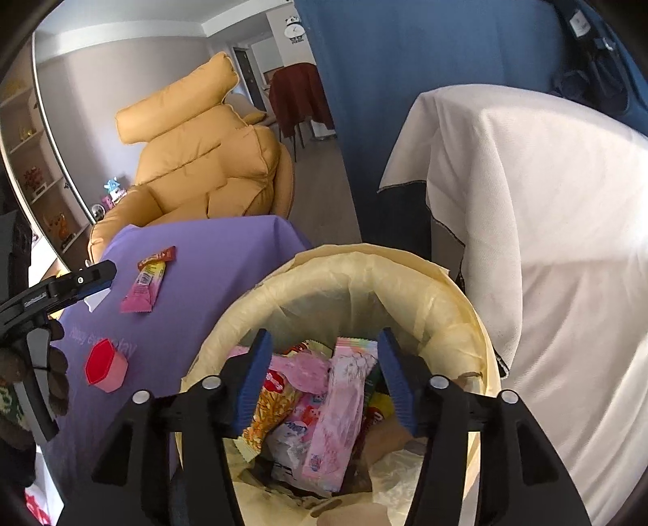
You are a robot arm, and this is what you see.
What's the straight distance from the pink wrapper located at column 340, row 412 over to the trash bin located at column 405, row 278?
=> about 11cm
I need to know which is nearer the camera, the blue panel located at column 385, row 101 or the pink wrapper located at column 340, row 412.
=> the pink wrapper
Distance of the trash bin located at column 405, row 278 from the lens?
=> about 18cm
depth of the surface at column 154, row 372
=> about 22cm
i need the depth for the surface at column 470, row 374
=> about 12cm
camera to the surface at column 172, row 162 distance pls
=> about 87cm
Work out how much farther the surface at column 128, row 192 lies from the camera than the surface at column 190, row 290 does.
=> about 44cm
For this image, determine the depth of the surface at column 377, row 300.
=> about 21cm
